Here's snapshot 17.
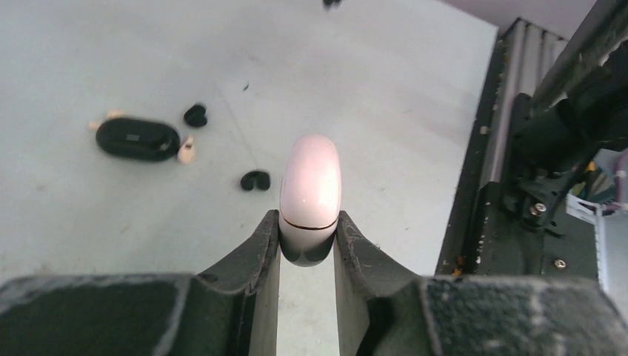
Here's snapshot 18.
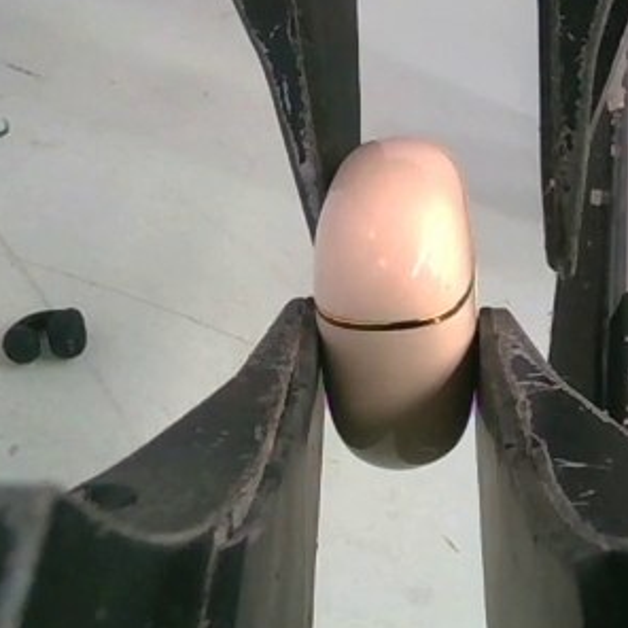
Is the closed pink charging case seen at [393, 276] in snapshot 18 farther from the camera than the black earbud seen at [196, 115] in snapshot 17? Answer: No.
